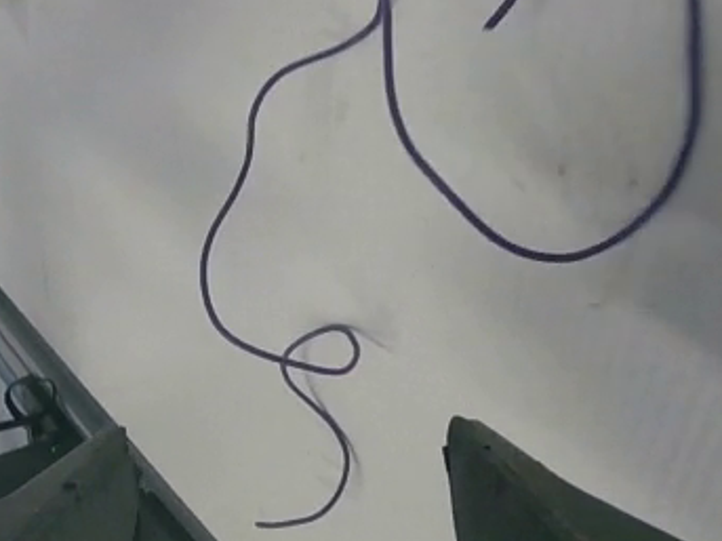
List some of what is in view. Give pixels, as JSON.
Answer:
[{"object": "single dark blue cable", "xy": [205, 262]}]

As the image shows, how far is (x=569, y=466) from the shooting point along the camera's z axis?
19.4cm

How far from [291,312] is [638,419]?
5.33 inches

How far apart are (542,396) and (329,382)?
92 millimetres

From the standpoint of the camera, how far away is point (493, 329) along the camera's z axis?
20.5cm

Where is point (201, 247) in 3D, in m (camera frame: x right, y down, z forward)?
(-0.064, -0.009, 0.328)

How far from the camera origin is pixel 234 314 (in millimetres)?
317

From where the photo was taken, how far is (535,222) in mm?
187

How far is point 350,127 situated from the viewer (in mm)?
232

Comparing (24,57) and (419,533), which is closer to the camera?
(419,533)

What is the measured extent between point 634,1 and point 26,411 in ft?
1.79

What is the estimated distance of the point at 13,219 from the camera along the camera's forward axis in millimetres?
557

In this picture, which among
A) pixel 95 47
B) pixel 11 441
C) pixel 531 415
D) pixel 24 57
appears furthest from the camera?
pixel 11 441

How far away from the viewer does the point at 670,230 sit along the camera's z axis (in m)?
0.16

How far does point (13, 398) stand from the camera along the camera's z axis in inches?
23.64

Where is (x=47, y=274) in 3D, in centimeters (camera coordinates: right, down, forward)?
(-20.4, 0.3, 52.1)

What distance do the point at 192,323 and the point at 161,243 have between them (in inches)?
1.52

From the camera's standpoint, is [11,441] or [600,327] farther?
[11,441]
